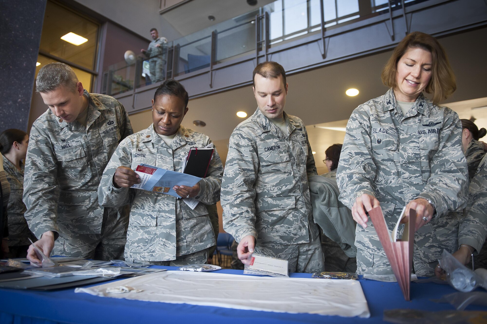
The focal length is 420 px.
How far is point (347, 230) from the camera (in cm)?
177.8
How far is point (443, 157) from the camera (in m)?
1.44
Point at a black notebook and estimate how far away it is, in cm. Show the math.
Pixel: (198, 161)
Edges: (188, 173), (209, 147)
Size in pixels = √((209 − 188)² + (173 − 147)²) = 33 px
Actual size ≈ 14.7 cm
Distance from the camera = focal length × actual size ÷ size in pixels = 420 × 14.7 ÷ 33 = 187.1 cm
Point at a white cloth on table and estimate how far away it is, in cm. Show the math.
Pixel: (245, 293)
Edges: (77, 288), (364, 300)
Size in pixels = √((364 − 77)² + (300 − 288)²) = 287 px
Actual size ≈ 70.3 cm
Distance from the camera = focal length × actual size ÷ size in pixels = 420 × 70.3 ÷ 287 = 102.9 cm
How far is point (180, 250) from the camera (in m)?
1.75
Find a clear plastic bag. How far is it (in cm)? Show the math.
Pixel: (266, 266)
Edges: (246, 264), (287, 269)
Size in pixels = √((287 − 246)² + (269 − 264)²) = 41 px
Actual size ≈ 13.0 cm
Distance from the camera = focal length × actual size ÷ size in pixels = 420 × 13.0 ÷ 41 = 133.2 cm
